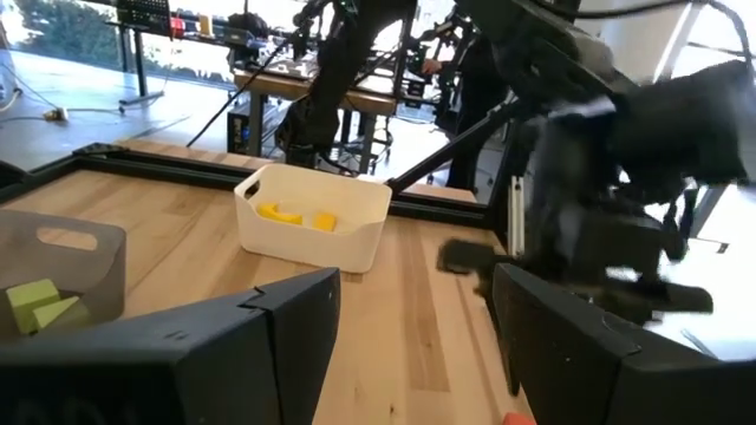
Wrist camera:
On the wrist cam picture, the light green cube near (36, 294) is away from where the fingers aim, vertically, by 0.120 m down.
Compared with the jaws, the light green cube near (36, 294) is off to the left.
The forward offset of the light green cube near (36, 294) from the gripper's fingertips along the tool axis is 0.187 m.
